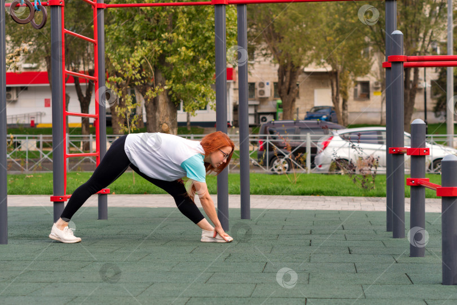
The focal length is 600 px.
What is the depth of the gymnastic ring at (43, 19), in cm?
598.4
